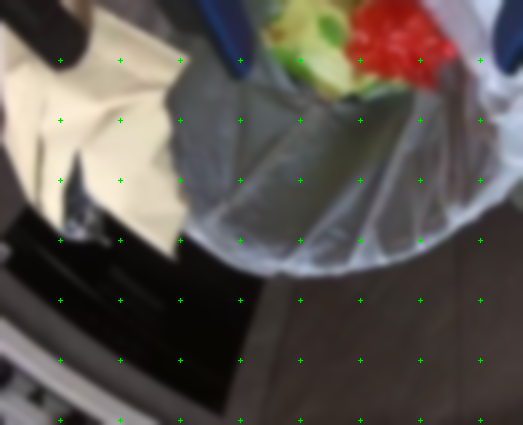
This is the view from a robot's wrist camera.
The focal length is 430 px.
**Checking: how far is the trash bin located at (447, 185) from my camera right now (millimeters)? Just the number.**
273

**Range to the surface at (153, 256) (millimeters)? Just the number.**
994

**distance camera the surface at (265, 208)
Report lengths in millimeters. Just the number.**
354

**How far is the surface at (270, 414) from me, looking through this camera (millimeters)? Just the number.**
933

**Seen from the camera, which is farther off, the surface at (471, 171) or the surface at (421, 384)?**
surface at (421, 384)

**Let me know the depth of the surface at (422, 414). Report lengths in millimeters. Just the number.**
626

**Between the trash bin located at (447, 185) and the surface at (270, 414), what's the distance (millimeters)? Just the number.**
828

